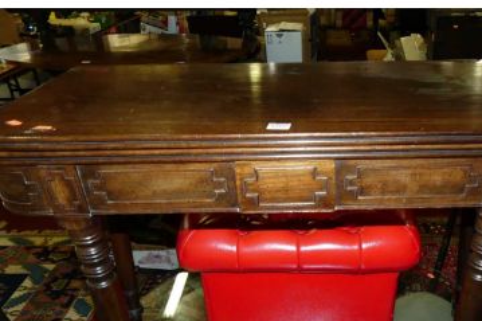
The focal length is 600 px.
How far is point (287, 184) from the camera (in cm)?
101.6
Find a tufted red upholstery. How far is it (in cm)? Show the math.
Position in the image: (301, 274)
Edges: (183, 266), (416, 261)
Span in pixels = sqrt((416 - 183)^2 + (266 - 261)^2) = 233 px
True span ≈ 47.7 cm
Depth = focal length * true span / span in pixels = 600 * 47.7 / 233 = 122.8 cm
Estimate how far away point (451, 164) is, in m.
1.00
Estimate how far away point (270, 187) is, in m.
1.02
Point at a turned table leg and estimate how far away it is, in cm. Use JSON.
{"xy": [470, 313], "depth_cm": 113.2}
